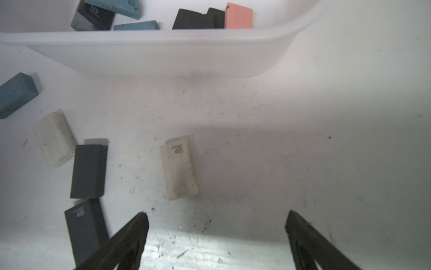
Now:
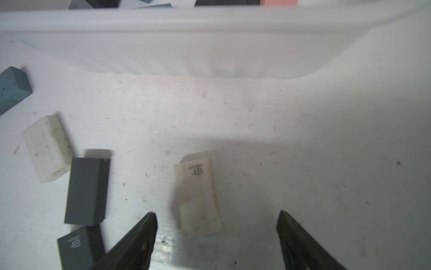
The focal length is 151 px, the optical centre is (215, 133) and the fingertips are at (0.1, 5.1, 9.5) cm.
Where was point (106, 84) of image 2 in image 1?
[103, 85]
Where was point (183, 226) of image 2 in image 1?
[167, 193]
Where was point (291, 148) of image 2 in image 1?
[252, 130]
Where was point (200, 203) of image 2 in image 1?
[181, 174]
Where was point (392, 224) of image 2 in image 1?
[325, 183]
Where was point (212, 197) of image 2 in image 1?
[190, 169]
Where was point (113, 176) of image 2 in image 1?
[110, 159]
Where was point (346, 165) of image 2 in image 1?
[293, 141]
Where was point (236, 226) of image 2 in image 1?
[210, 192]
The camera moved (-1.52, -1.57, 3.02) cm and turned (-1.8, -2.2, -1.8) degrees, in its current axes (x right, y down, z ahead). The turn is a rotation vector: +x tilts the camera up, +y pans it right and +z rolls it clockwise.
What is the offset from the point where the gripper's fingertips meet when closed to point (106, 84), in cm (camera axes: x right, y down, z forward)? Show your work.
In image 1: (103, 85)
Lens distortion: small
With the camera's turn undone = (103, 85) rotated by (1.8, 2.2, 1.8) degrees = (112, 78)
Parallax in x = 112 - 106 = 6 px, too small to triangulate
Depth by eye ≈ 13.1 cm
Right of the camera ≈ -9.5 cm
Down from the camera ≈ -3.9 cm
From the fingertips = (right, down, depth) - fingertips = (-9.5, -3.9, 13.1) - (0.1, 5.1, 9.5) = (-9.6, -9.0, 3.6) cm
Between the fingers? no
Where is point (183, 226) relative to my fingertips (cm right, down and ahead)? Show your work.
In image 1: (167, 193)
Lens distortion: small
With the camera's turn undone = (167, 193) rotated by (1.8, 2.2, 1.8) degrees = (172, 186)
Parallax in y = 186 - 226 = -40 px
Pixels from centre = 186 - 133 = 53 px
Depth = (focal length × move down - pixels from centre × move ahead) / parallax = (151 × (-1.57) - 53 × 3.02) / (-40) = (-237.07 - 160.06) / (-40) = -397.13 / (-40) = 9.9 cm
Right of the camera ≈ -2.2 cm
Down from the camera ≈ 5.7 cm
From the fingertips = (right, down, depth) - fingertips = (-2.2, 5.7, 9.9) - (0.1, 5.1, 9.5) = (-2.3, 0.6, 0.4) cm
Between the fingers? maybe
